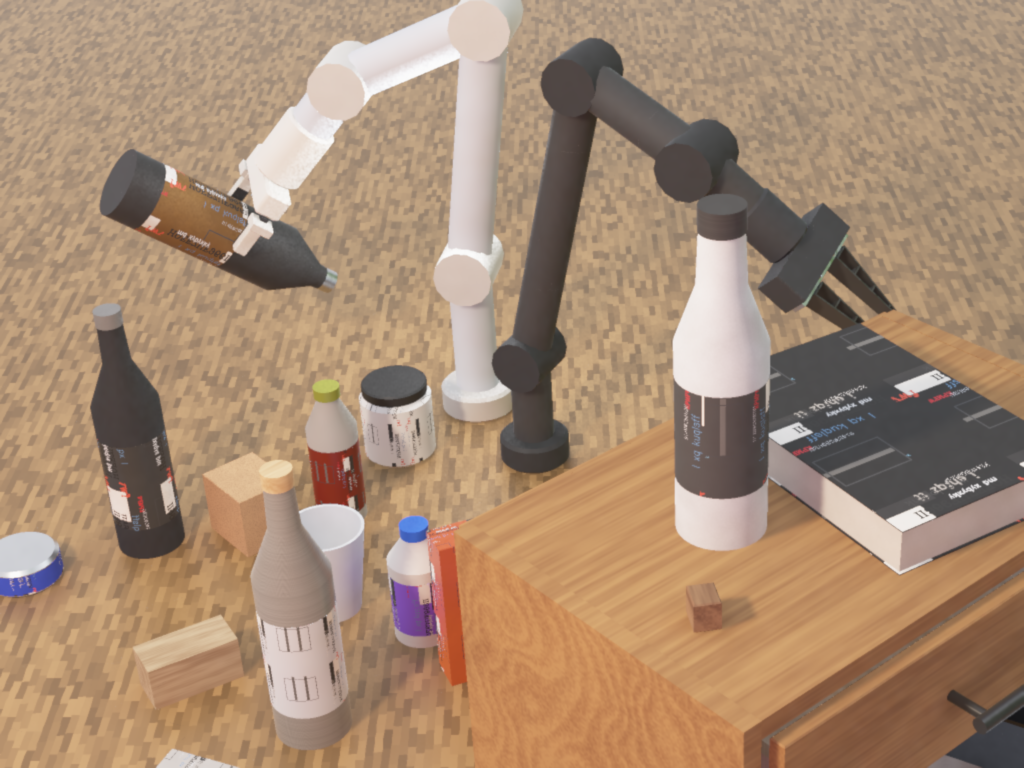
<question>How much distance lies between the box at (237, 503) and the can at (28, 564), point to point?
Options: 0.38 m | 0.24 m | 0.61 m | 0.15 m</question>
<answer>0.24 m</answer>
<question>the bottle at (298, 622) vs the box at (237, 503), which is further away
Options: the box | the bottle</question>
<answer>the box</answer>
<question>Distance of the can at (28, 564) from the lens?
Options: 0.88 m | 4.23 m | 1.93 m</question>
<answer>1.93 m</answer>
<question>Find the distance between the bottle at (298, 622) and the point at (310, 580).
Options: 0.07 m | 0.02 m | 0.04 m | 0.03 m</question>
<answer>0.04 m</answer>
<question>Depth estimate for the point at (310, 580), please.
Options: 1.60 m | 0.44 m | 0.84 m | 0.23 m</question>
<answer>1.60 m</answer>
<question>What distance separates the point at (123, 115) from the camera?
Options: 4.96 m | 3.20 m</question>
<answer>3.20 m</answer>
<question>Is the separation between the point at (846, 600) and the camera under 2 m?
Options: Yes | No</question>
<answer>Yes</answer>
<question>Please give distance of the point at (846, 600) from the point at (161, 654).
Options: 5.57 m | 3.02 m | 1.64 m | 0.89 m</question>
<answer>0.89 m</answer>
